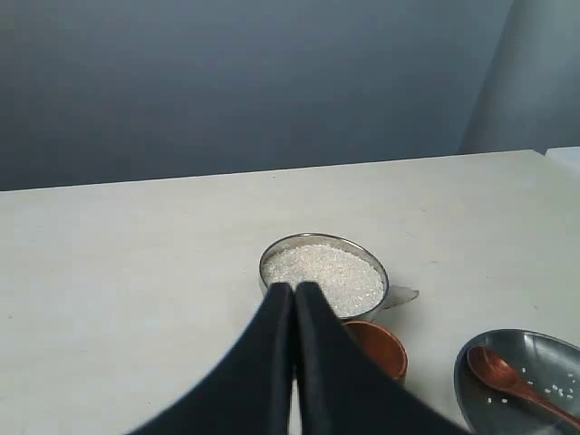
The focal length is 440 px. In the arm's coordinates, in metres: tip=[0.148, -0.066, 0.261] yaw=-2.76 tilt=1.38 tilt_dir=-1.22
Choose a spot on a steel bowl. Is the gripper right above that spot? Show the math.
Steel bowl: pixel (323, 275)
Going straight down, the gripper lands: below the picture
Offset right in the picture ≈ 0.076 m
Offset up in the picture ≈ 0.298 m
Picture right, in the arm's axes = (cos(yaw), sin(yaw)) = (cos(-2.76), sin(-2.76)) = (-0.928, -0.372)
Picture up, in the arm's axes = (-sin(yaw), cos(yaw)) = (0.372, -0.928)
Move = offset right × picture right + offset up × picture up = 0.076 × (-0.928, -0.372) + 0.298 × (0.372, -0.928) = (0.040, -0.305) m
Target = tip + move = (0.148, -0.066) + (0.040, -0.305) = (0.188, -0.371) m
Distance to move = √(0.040² + (-0.305)²) = 0.308 m
Lined up (within 0.02 m)? 0.308 ≥ 0.02, so no
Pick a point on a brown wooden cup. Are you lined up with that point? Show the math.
Brown wooden cup: pixel (379, 350)
Going straight down, the gripper lands: below the picture
Offset right in the picture ≈ 0.116 m
Offset up in the picture ≈ 0.186 m
Picture right, in the arm's axes = (cos(yaw), sin(yaw)) = (cos(-2.76), sin(-2.76)) = (-0.928, -0.372)
Picture up, in the arm's axes = (-sin(yaw), cos(yaw)) = (0.372, -0.928)
Move = offset right × picture right + offset up × picture up = 0.116 × (-0.928, -0.372) + 0.186 × (0.372, -0.928) = (-0.038, -0.216) m
Target = tip + move = (0.148, -0.066) + (-0.038, -0.216) = (0.110, -0.282) m
Distance to move = √((-0.038)² + (-0.216)²) = 0.219 m
Lined up (within 0.02 m)? 0.219 ≥ 0.02, so no
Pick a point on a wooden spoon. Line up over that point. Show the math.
Wooden spoon: pixel (509, 380)
Going straight down, the gripper lands: below the picture
Offset right in the picture ≈ 0.267 m
Offset up in the picture ≈ 0.205 m
Picture right, in the arm's axes = (cos(yaw), sin(yaw)) = (cos(-2.76), sin(-2.76)) = (-0.928, -0.372)
Picture up, in the arm's axes = (-sin(yaw), cos(yaw)) = (0.372, -0.928)
Move = offset right × picture right + offset up × picture up = 0.267 × (-0.928, -0.372) + 0.205 × (0.372, -0.928) = (-0.172, -0.290) m
Target = tip + move = (0.148, -0.066) + (-0.172, -0.290) = (-0.024, -0.356) m
Distance to move = √((-0.172)² + (-0.290)²) = 0.337 m
Lined up before moving (within 0.02 m)? 0.337 ≥ 0.02, so no
